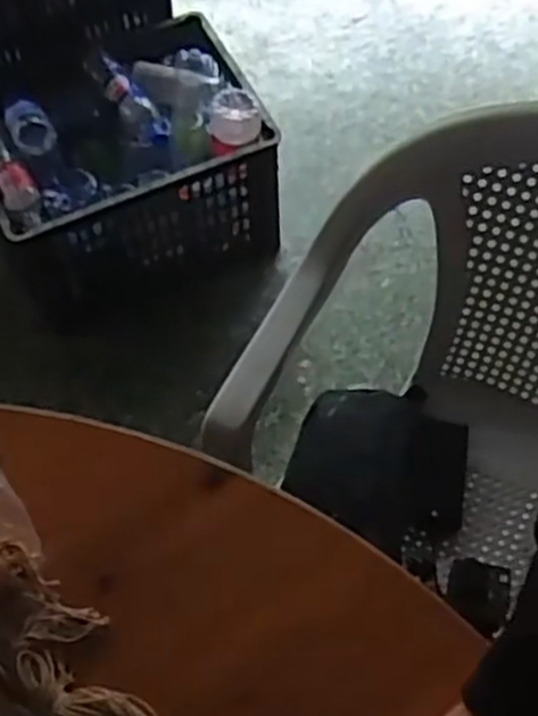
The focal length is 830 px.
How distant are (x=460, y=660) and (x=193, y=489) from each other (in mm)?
254

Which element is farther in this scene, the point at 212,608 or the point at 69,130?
the point at 69,130

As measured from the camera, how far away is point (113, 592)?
626 millimetres

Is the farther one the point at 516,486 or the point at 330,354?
the point at 330,354

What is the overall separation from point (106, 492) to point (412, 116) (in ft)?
4.820

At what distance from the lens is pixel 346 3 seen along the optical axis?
2.091 m

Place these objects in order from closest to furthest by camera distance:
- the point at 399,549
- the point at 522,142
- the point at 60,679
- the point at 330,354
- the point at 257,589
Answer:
the point at 60,679, the point at 257,589, the point at 522,142, the point at 399,549, the point at 330,354

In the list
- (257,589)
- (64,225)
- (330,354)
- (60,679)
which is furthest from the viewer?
(330,354)

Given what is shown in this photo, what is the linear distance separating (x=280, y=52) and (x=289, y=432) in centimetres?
92.0

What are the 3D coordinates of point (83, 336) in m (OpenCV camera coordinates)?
(-0.361, -0.031, 1.672)

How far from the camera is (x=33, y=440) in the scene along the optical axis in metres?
0.692

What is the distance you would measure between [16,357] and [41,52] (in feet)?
1.796

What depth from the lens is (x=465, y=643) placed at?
2.011ft

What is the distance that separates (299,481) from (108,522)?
1.354 ft

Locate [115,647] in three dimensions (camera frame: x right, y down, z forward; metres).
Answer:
(-0.117, 0.219, 0.604)

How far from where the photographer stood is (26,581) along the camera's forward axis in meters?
0.609

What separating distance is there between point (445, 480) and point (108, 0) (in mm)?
1104

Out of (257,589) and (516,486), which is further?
(516,486)

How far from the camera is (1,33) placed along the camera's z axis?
1.585m

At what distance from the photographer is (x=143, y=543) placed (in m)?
0.653

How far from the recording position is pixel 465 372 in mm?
1108

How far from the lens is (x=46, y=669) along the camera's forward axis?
0.578m

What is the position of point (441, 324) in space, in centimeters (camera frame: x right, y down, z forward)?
(22.1, -3.8, 107.3)
